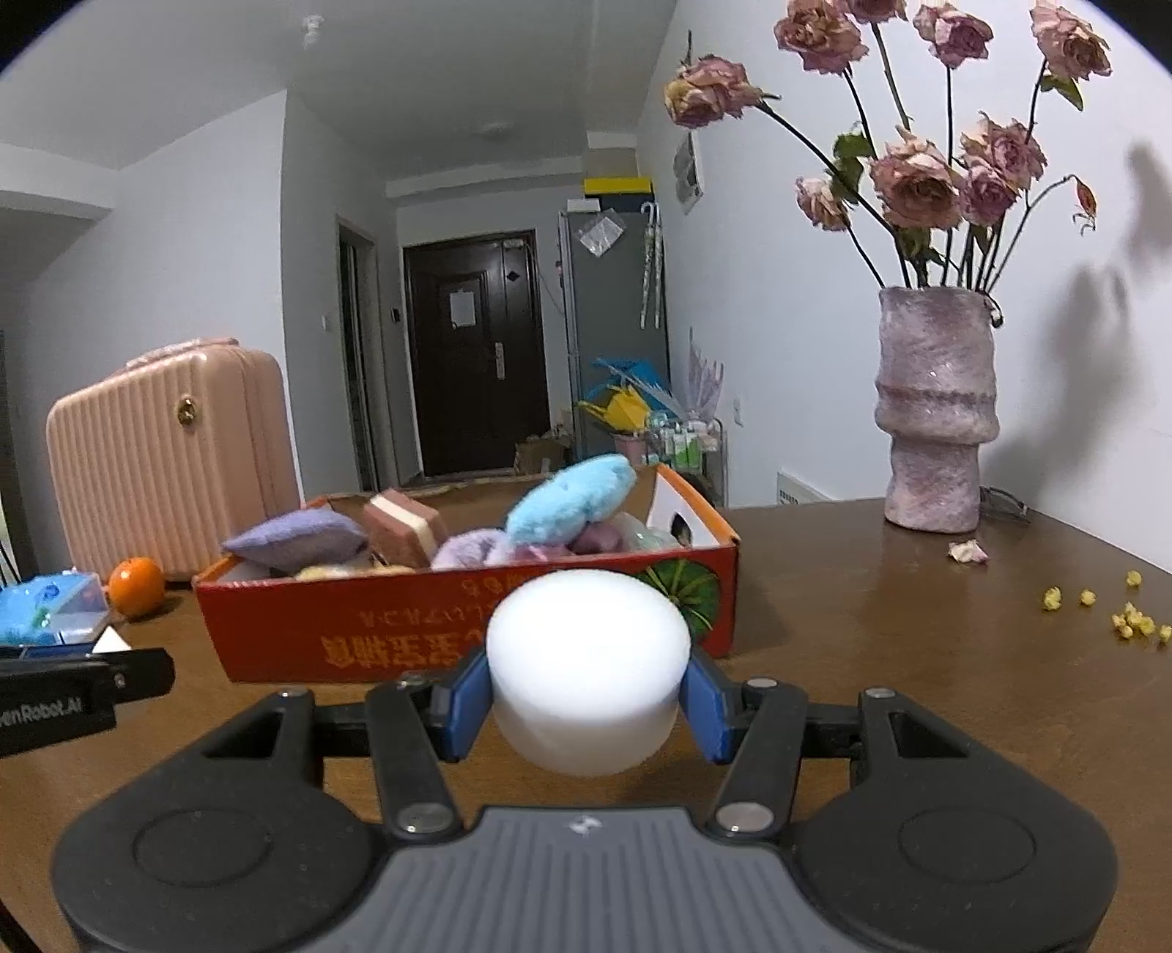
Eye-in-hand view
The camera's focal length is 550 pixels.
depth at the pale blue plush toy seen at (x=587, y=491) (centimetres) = 34.2
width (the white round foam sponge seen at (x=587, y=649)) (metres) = 0.047
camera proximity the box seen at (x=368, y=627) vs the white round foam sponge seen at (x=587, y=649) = white round foam sponge
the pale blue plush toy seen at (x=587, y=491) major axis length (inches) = 3.7
